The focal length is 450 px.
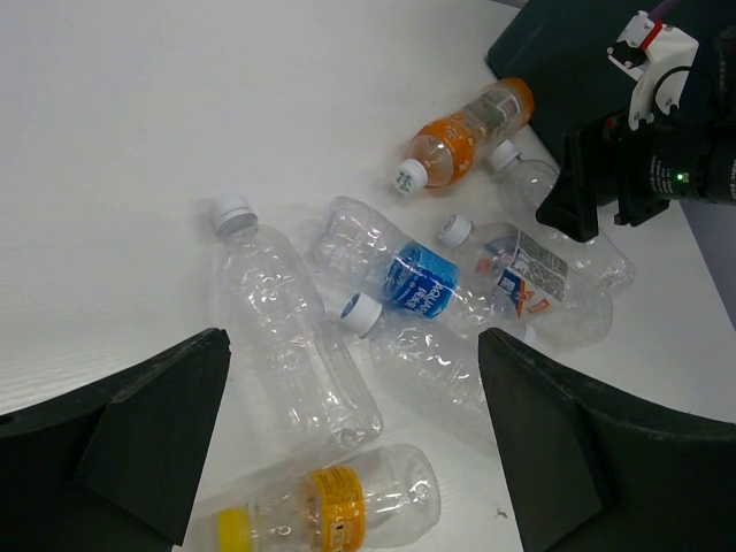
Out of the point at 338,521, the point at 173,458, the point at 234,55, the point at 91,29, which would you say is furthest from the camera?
the point at 234,55

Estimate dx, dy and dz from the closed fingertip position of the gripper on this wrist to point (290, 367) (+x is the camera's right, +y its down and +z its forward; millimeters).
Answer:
(-56, 49, 197)

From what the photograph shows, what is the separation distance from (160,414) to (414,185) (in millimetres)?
347

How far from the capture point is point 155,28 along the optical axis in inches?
15.42

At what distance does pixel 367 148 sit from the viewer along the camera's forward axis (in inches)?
17.85

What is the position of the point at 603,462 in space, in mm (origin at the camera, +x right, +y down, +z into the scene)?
(36, 28, 70)

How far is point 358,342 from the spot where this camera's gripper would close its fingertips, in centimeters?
23.7

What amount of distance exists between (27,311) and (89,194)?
9.2cm

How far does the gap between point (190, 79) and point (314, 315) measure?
23.5cm

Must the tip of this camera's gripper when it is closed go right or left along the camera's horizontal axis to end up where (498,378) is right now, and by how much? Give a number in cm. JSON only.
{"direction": "right", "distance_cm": 4.1}

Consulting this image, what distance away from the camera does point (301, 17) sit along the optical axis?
0.472 m

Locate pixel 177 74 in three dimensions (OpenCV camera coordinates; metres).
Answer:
(-0.168, -0.181, 0.386)

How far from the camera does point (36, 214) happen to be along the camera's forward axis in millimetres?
305

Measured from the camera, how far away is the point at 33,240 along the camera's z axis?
0.300 meters

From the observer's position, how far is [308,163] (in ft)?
1.366

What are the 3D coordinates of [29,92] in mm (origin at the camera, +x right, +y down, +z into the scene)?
(-252, -140, 328)

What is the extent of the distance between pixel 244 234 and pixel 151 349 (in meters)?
0.111

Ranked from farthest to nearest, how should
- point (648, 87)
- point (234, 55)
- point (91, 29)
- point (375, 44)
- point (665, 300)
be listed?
point (665, 300)
point (375, 44)
point (234, 55)
point (91, 29)
point (648, 87)

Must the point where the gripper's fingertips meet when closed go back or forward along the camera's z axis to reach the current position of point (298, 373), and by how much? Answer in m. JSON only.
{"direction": "forward", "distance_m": 0.197}

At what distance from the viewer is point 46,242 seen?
303mm

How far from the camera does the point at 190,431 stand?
0.116m

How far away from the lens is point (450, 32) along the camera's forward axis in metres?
0.579

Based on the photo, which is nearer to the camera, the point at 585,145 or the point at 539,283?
the point at 585,145

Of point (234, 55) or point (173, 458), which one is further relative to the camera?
point (234, 55)

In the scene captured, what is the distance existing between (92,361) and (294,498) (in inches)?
6.36

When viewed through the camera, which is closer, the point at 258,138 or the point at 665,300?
the point at 258,138

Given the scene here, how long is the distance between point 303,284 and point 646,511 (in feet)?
1.051
